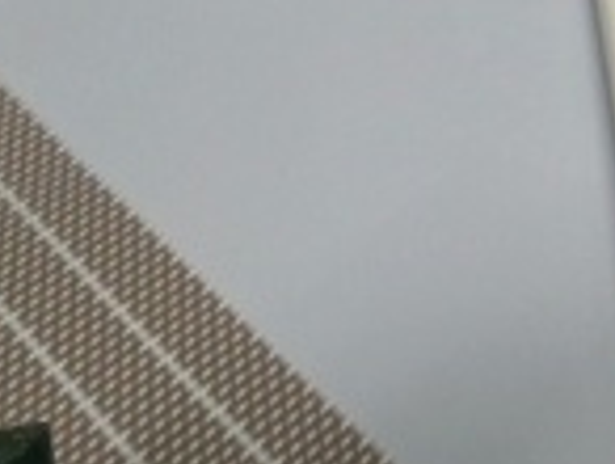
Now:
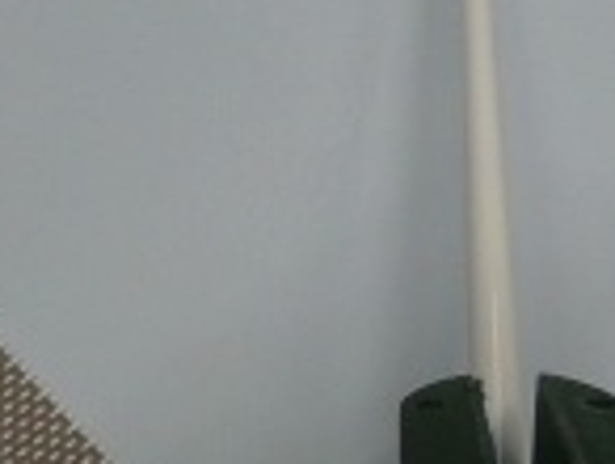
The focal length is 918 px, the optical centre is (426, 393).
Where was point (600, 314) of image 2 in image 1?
out of view
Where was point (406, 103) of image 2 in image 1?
[537, 22]
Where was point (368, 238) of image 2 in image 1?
[506, 144]
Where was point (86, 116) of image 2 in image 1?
[224, 25]
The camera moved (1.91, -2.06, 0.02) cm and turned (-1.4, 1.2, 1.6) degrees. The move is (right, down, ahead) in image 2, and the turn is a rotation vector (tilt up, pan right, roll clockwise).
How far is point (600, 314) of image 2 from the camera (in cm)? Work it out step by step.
Same point in image 1: out of view, so can't triangulate
Depth: about 15.0 cm
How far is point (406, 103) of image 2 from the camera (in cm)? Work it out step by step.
Same point in image 1: (537, 22)
Lens distortion: small
Corrected for the turn = (537, 22) rotated by (1.4, -1.2, -1.6) degrees = (508, -6)
Parallax in y = -6 - 103 = -109 px
Pixels from centre = -6 - 393 = -399 px
Depth = (focal length * move down - pixels from centre * move ahead) / parallax = (918 * (-2.06) - (-399) * 0.02) / (-109) = (-1891.08 - (-7.98)) / (-109) = -1883.1 / (-109) = 17.3 cm
